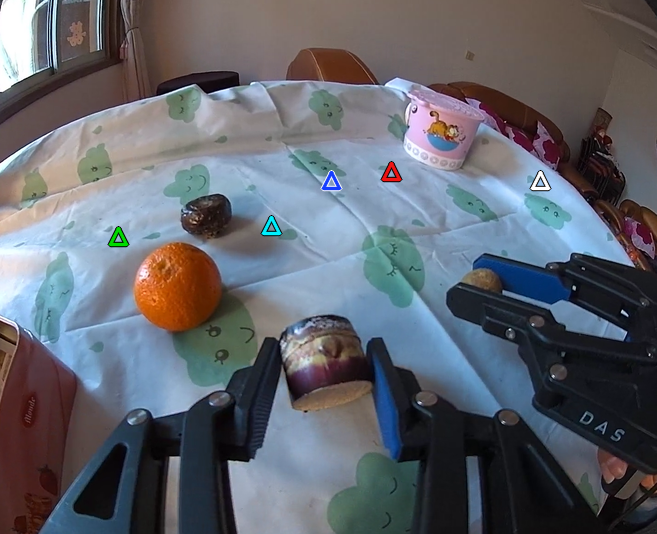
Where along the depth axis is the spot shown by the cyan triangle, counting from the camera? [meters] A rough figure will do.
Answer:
0.20
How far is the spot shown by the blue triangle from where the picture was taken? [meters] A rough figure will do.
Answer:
0.25
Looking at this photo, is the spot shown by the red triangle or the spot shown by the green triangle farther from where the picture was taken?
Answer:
spot shown by the red triangle
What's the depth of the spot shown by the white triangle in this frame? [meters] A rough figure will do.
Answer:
0.28
